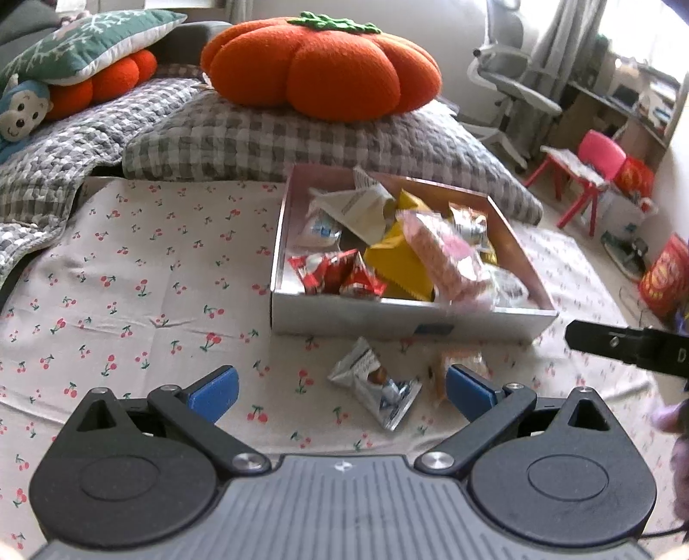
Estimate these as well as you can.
In the actual world, the spot at [68, 235] is how far from the spot at [450, 230] in centimetres? A rough figure will do.
=> 39 cm
How far from the spot at [333, 335] is the spot at [467, 35] in centimetres? A rough figure will do.
=> 234 cm
How long would a straight line from the spot at [105, 416] to the spot at [191, 357] be in centimetres? A rough figure will do.
=> 15 cm
Can you see whether the spot at [467, 35] or the spot at [450, 230] is farther from the camera?
=> the spot at [467, 35]
